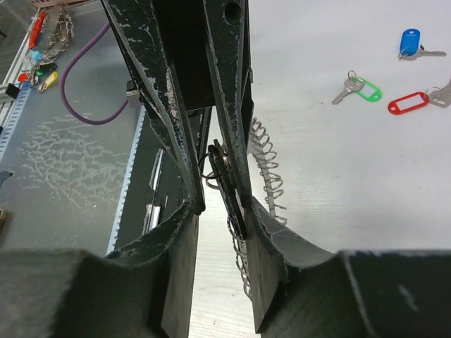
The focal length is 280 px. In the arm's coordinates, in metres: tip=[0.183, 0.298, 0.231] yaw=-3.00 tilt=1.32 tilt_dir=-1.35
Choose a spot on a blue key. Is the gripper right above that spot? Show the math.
Blue key: at (409, 46)
Where the gripper would land: (222, 200)
Offset right in the picture ≈ 0.213 m
Offset up in the picture ≈ 0.269 m
Picture right, in the arm's axes = (cos(yaw), sin(yaw)) = (cos(-3.00), sin(-3.00)) = (-0.990, -0.141)
Picture up, in the arm's axes = (-sin(yaw), cos(yaw)) = (0.141, -0.990)
Move = offset right × picture right + offset up × picture up = 0.213 × (-0.990, -0.141) + 0.269 × (0.141, -0.990) = (-0.173, -0.296) m
New position = tip + move = (0.183, 0.298) + (-0.173, -0.296) = (0.010, 0.002) m
Distance to move = √((-0.173)² + (-0.296)²) = 0.343 m
Lined up (within 0.02 m)? 0.343 ≥ 0.02, so no
